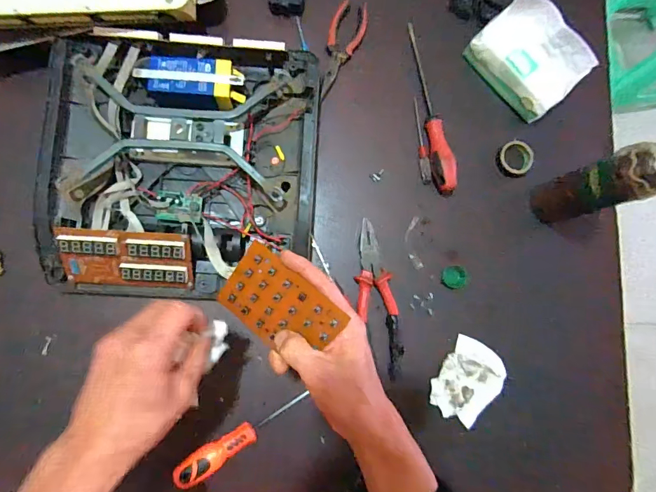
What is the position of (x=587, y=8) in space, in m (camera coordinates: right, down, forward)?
(0.411, -0.375, 0.660)

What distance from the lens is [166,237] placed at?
0.486 meters

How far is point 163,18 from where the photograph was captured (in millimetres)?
518

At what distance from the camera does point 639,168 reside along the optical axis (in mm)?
423

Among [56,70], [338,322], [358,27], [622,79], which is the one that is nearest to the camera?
[338,322]

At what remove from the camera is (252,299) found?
0.375 meters

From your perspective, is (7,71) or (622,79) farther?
(622,79)

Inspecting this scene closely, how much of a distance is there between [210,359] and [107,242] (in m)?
0.201

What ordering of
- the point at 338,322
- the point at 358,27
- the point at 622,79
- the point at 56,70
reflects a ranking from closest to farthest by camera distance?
the point at 338,322
the point at 56,70
the point at 358,27
the point at 622,79

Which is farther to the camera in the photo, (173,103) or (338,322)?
(173,103)

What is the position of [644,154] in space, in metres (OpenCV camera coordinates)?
(0.316, -0.091, 0.418)

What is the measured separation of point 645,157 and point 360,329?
337mm

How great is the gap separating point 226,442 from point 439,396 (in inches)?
10.86

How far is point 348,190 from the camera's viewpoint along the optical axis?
58.1 centimetres

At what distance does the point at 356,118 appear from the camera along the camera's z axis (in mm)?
588

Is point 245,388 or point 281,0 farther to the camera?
point 281,0

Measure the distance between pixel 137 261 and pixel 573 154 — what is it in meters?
0.603

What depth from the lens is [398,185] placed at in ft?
1.897

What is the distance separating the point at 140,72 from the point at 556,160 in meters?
0.569

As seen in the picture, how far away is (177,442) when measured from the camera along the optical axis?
20.73 inches

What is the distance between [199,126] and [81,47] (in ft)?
0.599

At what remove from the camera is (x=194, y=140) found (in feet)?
1.671

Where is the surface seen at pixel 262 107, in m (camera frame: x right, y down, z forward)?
(-0.087, -0.185, 0.559)
